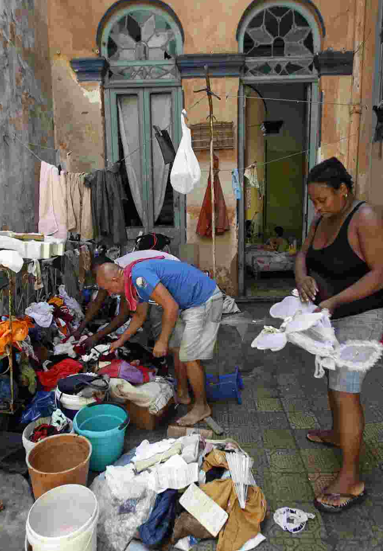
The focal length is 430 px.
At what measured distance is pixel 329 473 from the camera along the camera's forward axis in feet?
10.1

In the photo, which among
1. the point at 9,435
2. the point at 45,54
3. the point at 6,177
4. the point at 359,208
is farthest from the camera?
the point at 45,54

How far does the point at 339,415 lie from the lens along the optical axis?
2.69 m

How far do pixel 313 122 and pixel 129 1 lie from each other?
363cm

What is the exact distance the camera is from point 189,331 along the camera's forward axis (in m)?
3.72

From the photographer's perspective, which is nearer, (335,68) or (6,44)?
(6,44)

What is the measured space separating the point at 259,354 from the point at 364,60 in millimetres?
4996

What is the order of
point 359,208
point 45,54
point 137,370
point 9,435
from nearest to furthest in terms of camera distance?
point 359,208 → point 9,435 → point 137,370 → point 45,54

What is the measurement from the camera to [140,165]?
7.38 metres

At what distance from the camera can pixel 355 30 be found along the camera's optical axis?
671cm

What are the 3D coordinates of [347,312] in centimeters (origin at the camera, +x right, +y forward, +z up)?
(95, 260, -23)

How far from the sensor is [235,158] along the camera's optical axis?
7175 mm

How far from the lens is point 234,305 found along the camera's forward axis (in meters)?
6.99

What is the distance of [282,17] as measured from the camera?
7040 mm

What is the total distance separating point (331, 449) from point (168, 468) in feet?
4.57

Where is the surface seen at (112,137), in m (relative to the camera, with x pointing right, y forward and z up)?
(-1.34, 7.27, 2.35)

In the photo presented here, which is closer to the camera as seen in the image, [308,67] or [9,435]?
[9,435]

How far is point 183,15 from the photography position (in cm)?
689

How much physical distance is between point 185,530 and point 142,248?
4067 millimetres

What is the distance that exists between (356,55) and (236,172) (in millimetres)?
2644

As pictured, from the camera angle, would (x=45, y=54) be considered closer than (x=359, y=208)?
No

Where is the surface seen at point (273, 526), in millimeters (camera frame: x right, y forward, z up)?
(504, 2652, -1541)

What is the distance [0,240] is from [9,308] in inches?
24.3
